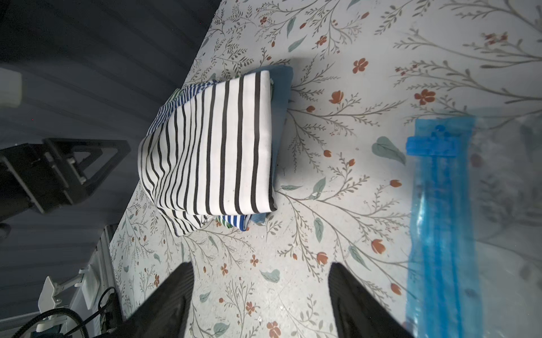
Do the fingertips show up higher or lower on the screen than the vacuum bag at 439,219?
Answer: The fingertips are lower in the 2D image.
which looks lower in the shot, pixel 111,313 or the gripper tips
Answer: Pixel 111,313 is lower in the shot.
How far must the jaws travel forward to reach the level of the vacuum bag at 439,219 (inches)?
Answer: Roughly 2.1 inches.
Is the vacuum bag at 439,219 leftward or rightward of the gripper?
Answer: I'd say right.
